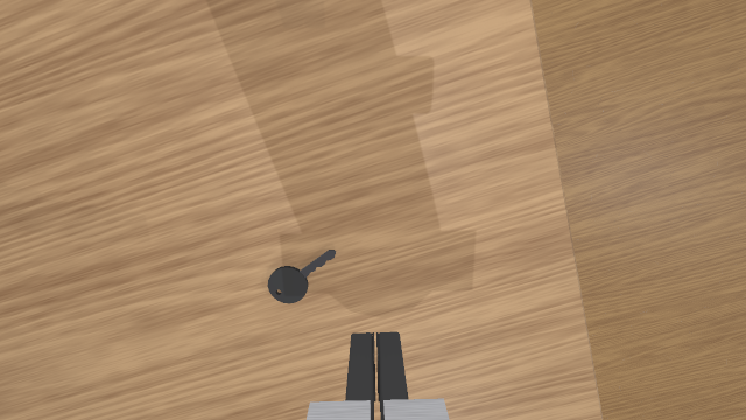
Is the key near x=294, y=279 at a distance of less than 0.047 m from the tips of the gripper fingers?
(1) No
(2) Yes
1

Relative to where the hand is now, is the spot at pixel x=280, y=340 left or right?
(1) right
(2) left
2

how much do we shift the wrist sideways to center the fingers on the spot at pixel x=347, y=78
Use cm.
1.6 cm left

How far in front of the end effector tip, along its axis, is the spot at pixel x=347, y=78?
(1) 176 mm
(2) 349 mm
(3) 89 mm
3

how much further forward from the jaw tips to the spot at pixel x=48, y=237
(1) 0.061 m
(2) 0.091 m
2

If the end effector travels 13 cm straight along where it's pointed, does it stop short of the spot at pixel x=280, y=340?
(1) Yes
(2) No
2

